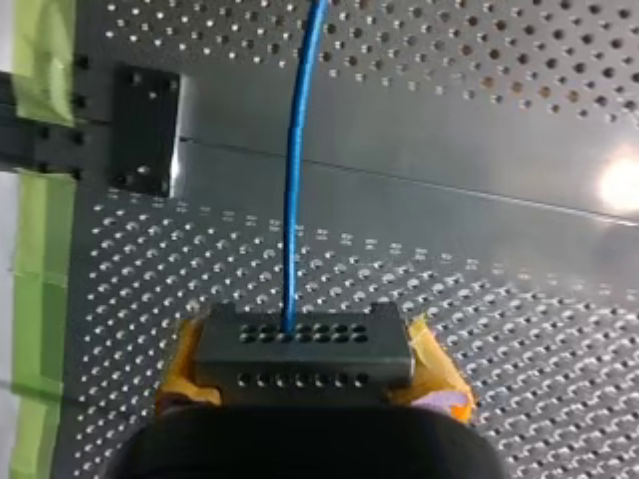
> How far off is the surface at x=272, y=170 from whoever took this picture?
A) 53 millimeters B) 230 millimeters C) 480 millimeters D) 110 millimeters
C
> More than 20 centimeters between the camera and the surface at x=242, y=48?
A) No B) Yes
B
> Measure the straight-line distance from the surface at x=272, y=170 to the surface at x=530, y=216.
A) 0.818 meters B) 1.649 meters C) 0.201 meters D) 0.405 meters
C
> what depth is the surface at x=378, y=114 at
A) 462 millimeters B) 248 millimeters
A
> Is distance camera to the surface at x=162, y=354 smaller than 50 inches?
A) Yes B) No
A
